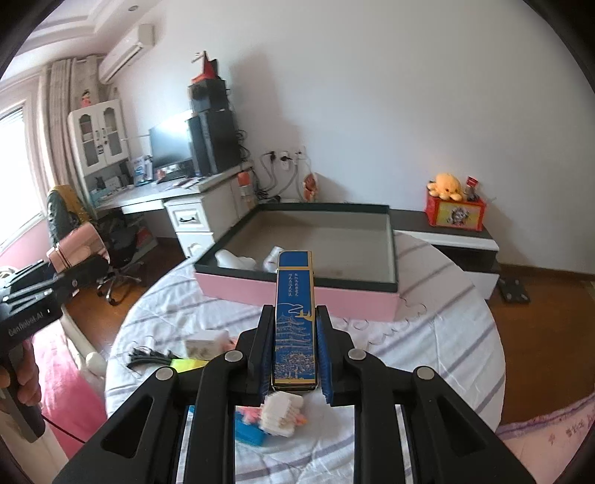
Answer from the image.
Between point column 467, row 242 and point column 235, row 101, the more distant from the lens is point column 235, row 101.
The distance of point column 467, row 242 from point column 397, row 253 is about 0.835 metres.
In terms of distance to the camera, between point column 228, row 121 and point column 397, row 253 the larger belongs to point column 228, row 121.
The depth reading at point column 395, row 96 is 0.908 metres.
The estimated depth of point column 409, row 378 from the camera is 0.064 metres.
